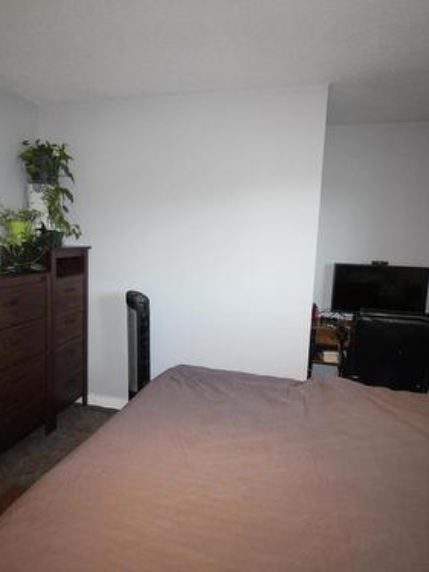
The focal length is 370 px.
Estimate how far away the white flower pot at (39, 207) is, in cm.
271.9
